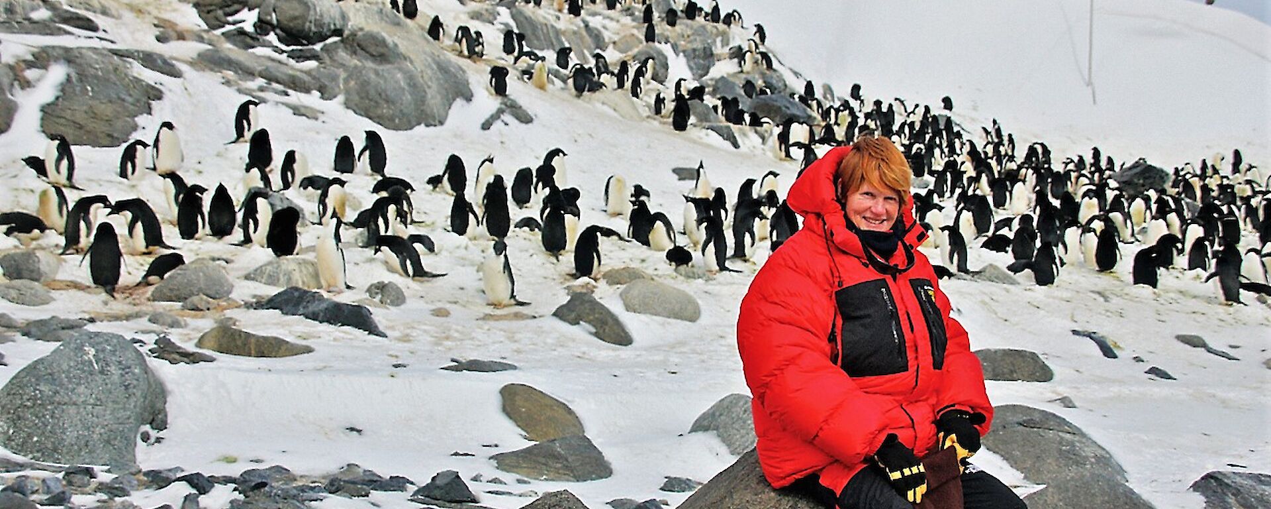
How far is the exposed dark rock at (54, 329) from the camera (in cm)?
542.6
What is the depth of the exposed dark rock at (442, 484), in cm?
338.3
